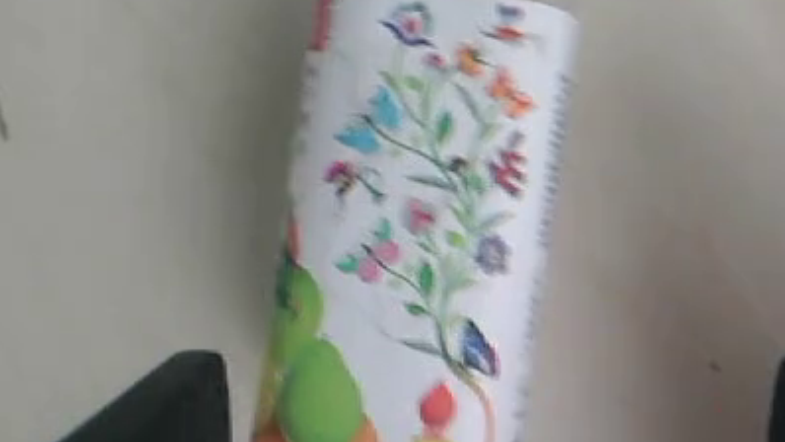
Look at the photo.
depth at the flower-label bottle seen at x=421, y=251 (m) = 0.21
